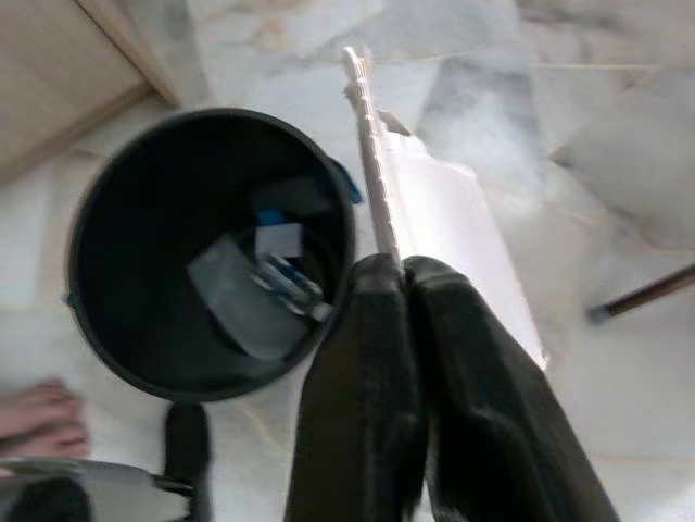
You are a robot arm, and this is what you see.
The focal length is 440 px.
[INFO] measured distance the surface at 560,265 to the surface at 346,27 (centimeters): 54
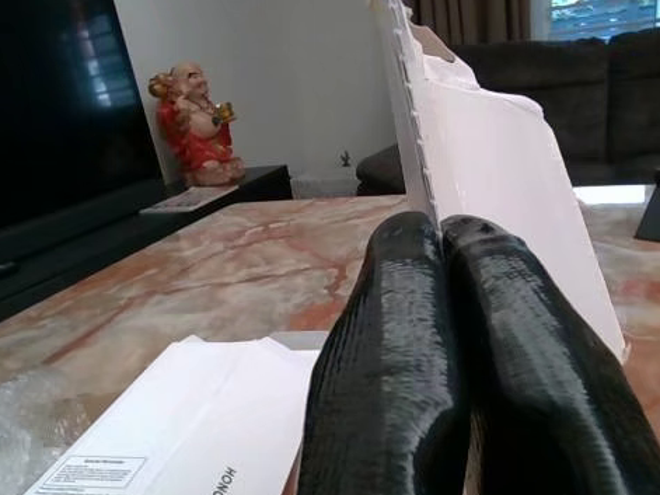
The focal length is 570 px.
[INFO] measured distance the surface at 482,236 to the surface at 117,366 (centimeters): 44
